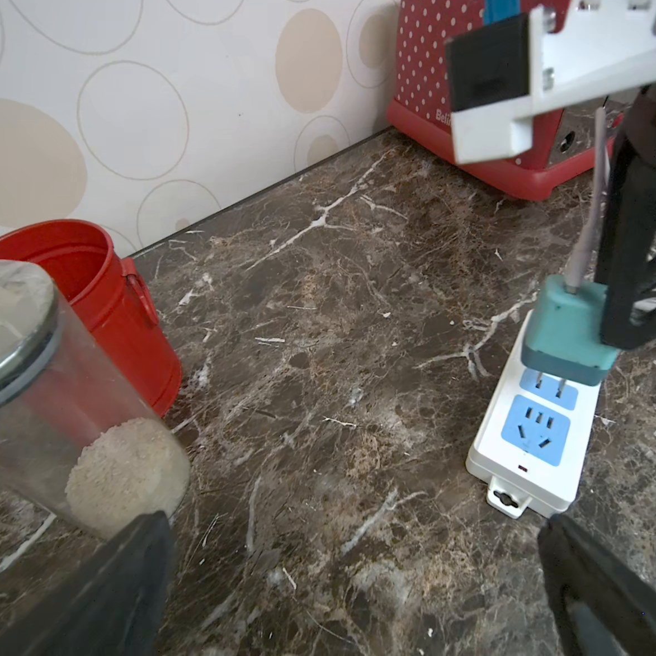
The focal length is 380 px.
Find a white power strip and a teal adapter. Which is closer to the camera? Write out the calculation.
White power strip: at (530, 447), depth ≈ 22.4 cm
Teal adapter: at (564, 349), depth ≈ 19.7 cm
Comparison: 19.7 < 22.4
Closer: teal adapter
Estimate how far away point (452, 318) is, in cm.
32.8
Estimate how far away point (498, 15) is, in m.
0.144
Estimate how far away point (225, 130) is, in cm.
44.5
